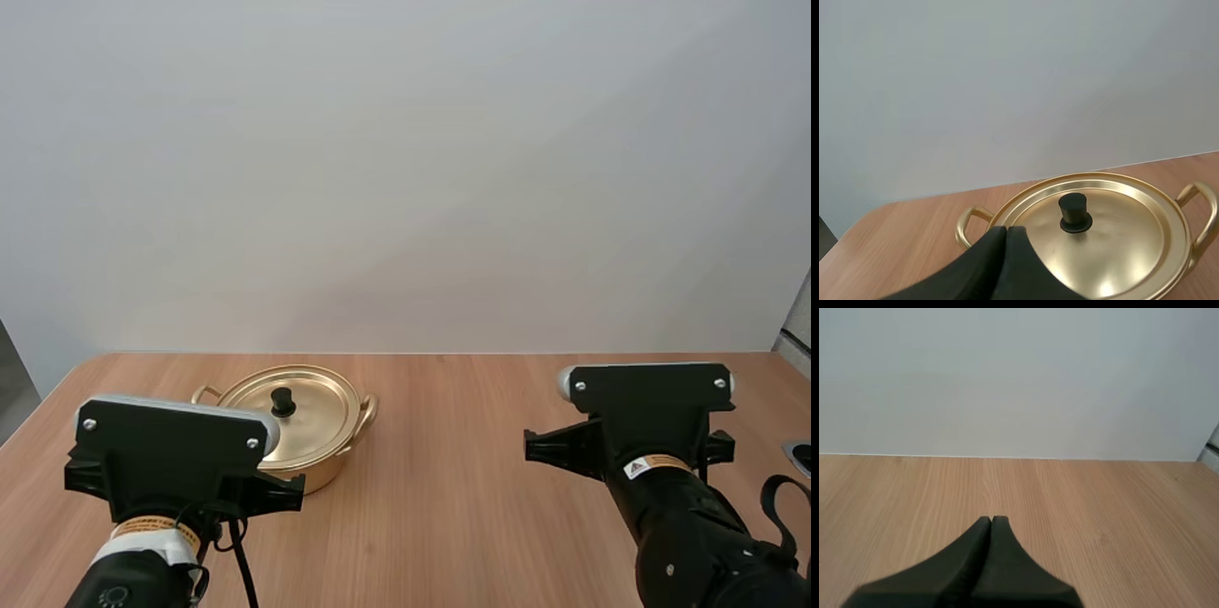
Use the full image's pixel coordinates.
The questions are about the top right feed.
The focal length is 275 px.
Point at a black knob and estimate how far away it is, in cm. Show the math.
Position in the image: (1075, 212)
Edge pixels: (1074, 192), (1076, 233)
Span in the image = sqrt((1076 - 1074)**2 + (233 - 192)**2) = 41 px
Actual span ~ 3.2 cm
Depth = focal length * actual span / span in the image = 275 * 3.2 / 41 = 21.5 cm
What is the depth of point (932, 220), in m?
0.40
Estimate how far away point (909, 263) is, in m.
0.33
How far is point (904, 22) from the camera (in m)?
0.33
